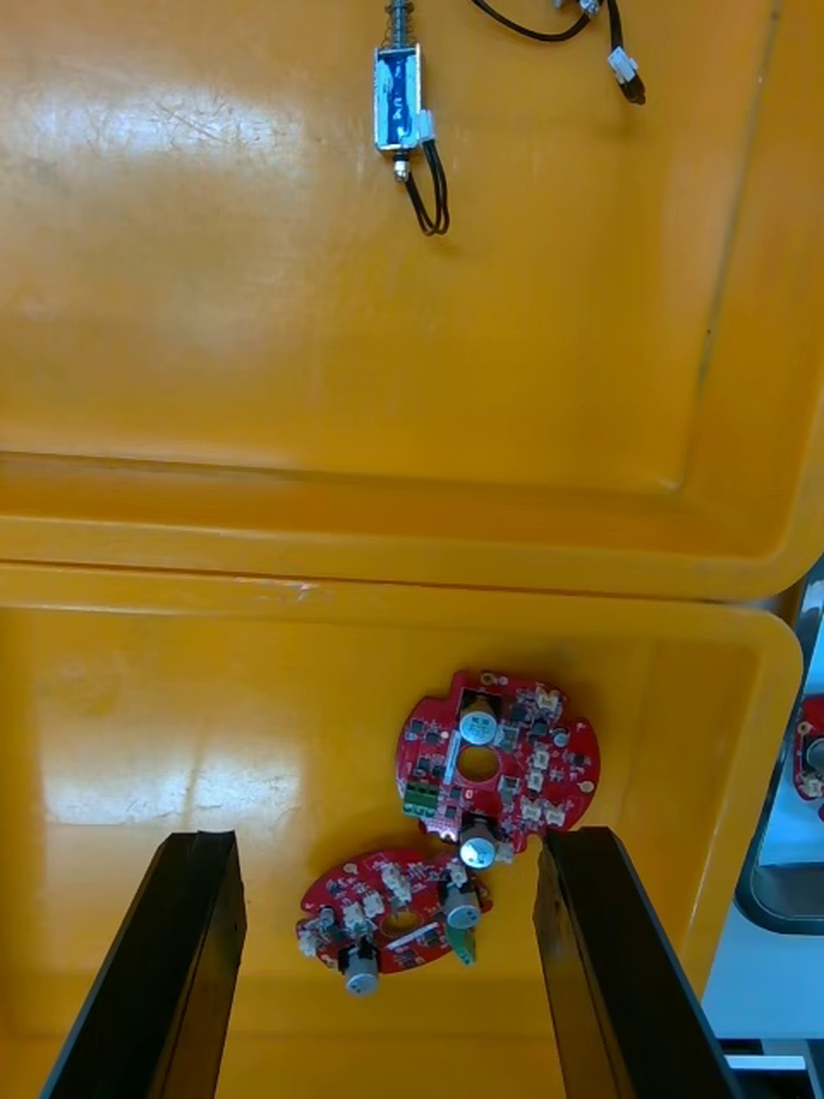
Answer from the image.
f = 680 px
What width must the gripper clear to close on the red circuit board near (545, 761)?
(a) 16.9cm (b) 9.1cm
(b) 9.1cm
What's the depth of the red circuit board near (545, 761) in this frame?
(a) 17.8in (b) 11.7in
(b) 11.7in
